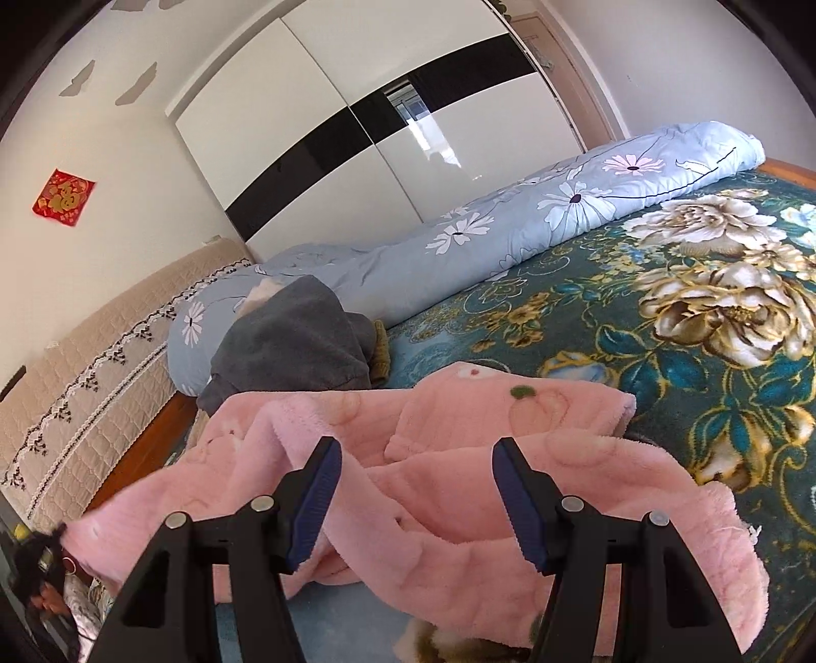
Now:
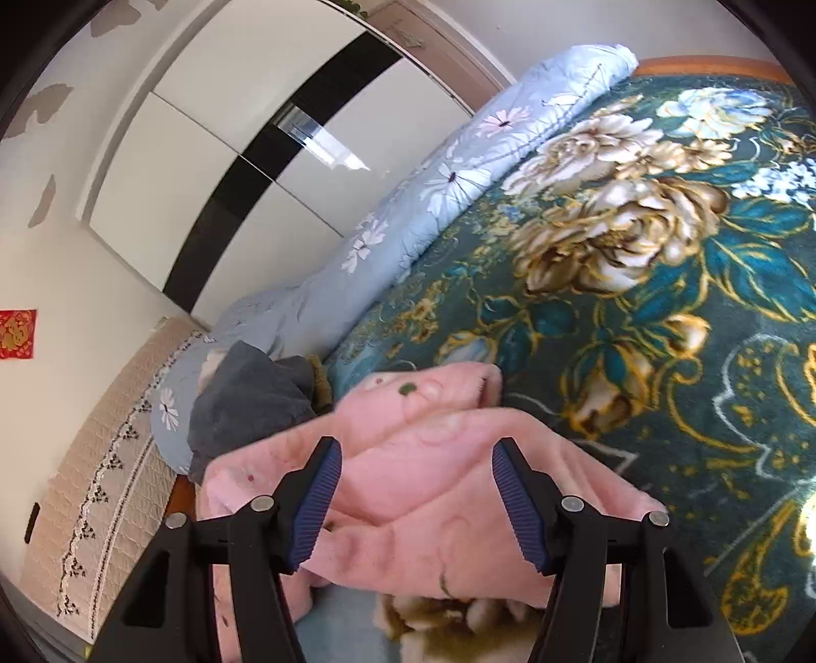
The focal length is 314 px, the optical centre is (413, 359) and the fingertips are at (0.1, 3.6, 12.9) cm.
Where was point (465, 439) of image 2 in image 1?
[605, 469]
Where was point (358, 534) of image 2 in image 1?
[432, 544]
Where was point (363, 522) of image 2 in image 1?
[429, 532]
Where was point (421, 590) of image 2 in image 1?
[494, 633]
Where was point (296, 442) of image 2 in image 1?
[353, 408]
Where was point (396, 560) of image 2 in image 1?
[472, 590]
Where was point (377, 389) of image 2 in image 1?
[476, 381]
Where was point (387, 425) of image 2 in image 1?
[486, 425]
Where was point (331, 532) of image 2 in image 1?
[404, 531]
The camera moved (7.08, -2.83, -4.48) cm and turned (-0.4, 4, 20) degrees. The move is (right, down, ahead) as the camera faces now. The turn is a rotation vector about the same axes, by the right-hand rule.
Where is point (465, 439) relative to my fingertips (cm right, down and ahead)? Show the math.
Match in image 1: (605, 469)
Lens distortion: too large to triangulate
Estimated depth ≈ 18.5 cm
Right of the camera ≈ 3.1 cm
Down from the camera ≈ 4.9 cm
From the fingertips = (right, down, depth) − fingertips = (3.1, 4.9, 18.5) − (0.1, 3.6, 12.9) = (3.0, 1.3, 5.6) cm
If I closed now, would that point be between the fingertips? no
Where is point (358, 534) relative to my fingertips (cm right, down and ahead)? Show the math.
Match in image 1: (432, 544)
Lens distortion: too large to triangulate
Estimated depth ≈ 19.7 cm
Right of the camera ≈ -4.0 cm
Down from the camera ≈ 12.5 cm
From the fingertips = (right, down, depth) − fingertips = (-4.0, 12.5, 19.7) − (0.1, 3.6, 12.9) = (-4.1, 8.9, 6.8) cm
If I closed now, would that point be between the fingertips? no
